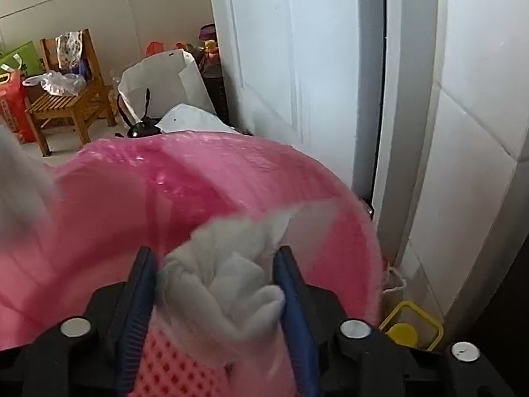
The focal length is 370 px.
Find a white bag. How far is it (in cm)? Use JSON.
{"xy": [171, 74], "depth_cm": 149.3}
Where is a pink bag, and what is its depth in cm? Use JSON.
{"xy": [127, 194], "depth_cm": 29.2}
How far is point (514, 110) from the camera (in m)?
0.29
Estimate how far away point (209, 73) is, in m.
1.53
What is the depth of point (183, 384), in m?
0.20
